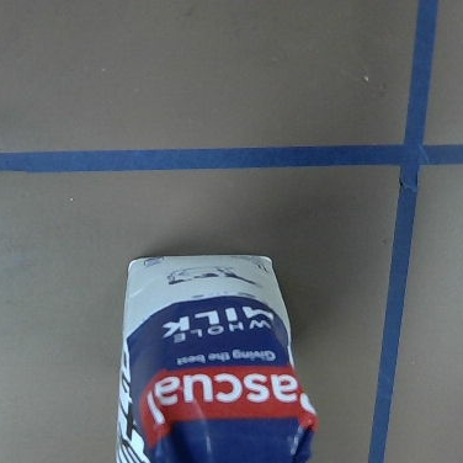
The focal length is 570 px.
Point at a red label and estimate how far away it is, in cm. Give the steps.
Pixel: (241, 390)
Endpoints: (140, 410), (304, 393)
Apparent size = sqrt((304 - 140)**2 + (410 - 393)**2) = 165 px
Actual size ~ 4.5 cm
Distance from the camera = focal length * actual size / apparent size = 570 * 4.5 / 165 = 15.5 cm
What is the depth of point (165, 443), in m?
0.15
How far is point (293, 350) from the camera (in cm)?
32.9
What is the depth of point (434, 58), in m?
0.28
